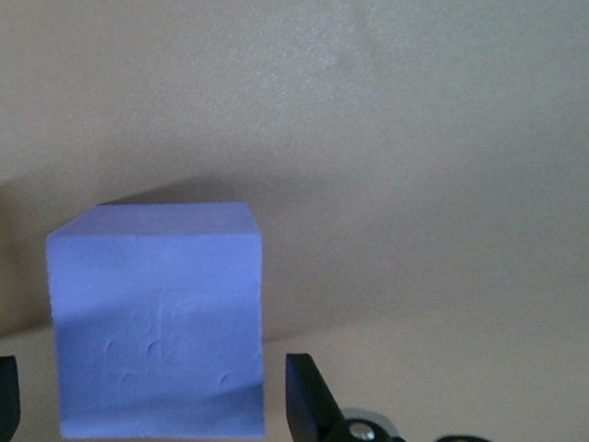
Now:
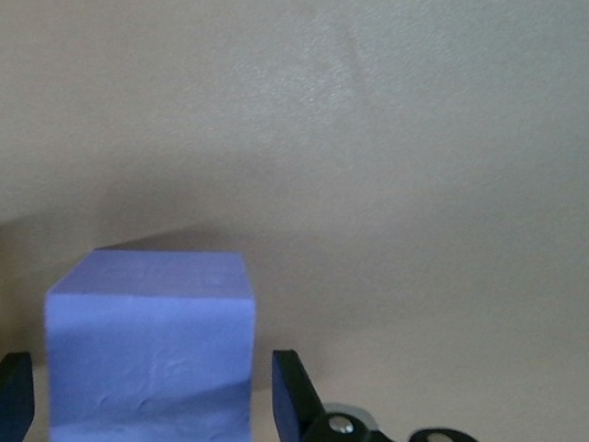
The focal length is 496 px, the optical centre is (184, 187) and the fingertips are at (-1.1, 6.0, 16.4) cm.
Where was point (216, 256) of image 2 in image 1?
[221, 204]
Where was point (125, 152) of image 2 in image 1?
[124, 104]
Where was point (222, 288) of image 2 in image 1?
[227, 227]
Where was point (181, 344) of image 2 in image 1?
[187, 282]
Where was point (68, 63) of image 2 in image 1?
[61, 15]
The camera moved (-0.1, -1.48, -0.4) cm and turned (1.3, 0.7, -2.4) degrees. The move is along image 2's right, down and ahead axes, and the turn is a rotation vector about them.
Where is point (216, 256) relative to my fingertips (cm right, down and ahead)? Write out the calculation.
Same point in image 1: (221, 204)
Lens distortion: small
Without the rotation = (221, 204) rotated by (-1.3, -0.7, 2.4) degrees = (214, 217)
Disparity in y = 217 - 256 = -39 px
Pixels from centre = 217 - 187 = 30 px
Depth = (focal length * move down - pixels from centre * move ahead) / disparity = (496 * (-1.48) - 30 * (-0.4)) / (-39) = (-734.08 - (-12)) / (-39) = -722.08 / (-39) = 18.5 cm
Right of the camera = (x - centre x) * depth / focal length = (216 - 184) * 18.5 / 496 = 1.2 cm
Down from the camera = (y - centre y) * depth / focal length = (256 - 187) * 18.5 / 496 = 2.6 cm
Offset = (right, down, depth) - fingertips = (1.2, 2.6, 18.5) - (-1.1, 6.0, 16.4) = (2.3, -3.4, 2.1) cm
Between the fingers? no
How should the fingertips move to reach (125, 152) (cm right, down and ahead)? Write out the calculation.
Same point in image 1: (124, 104)
Lens distortion: small
Without the rotation = (124, 104) rotated by (-1.3, -0.7, 2.4) degrees = (121, 113)
Disparity in y = 113 - 152 = -39 px
Pixels from centre = 113 - 187 = -74 px
Depth = (focal length * move down - pixels from centre * move ahead) / disparity = (496 * (-1.48) - (-74) * (-0.4)) / (-39) = (-734.08 - 29.6) / (-39) = -763.68 / (-39) = 19.6 cm
Right of the camera = (x - centre x) * depth / focal length = (125 - 184) * 19.6 / 496 = -2.3 cm
Down from the camera = (y - centre y) * depth / focal length = (152 - 187) * 19.6 / 496 = -1.4 cm
Offset = (right, down, depth) - fingertips = (-2.3, -1.4, 19.6) - (-1.1, 6.0, 16.4) = (-1.2, -7.4, 3.2) cm
Between the fingers? no
